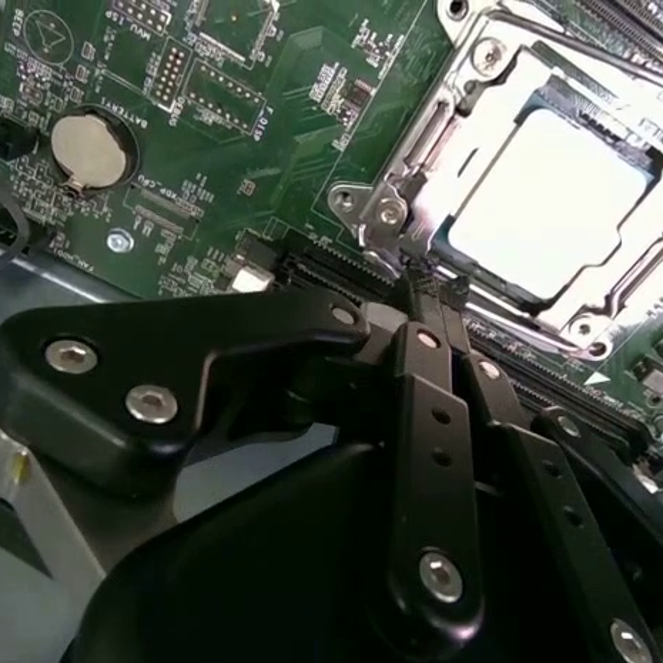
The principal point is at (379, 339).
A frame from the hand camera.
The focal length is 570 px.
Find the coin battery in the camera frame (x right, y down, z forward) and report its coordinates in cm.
(-7.7, -5.1, 15.0)
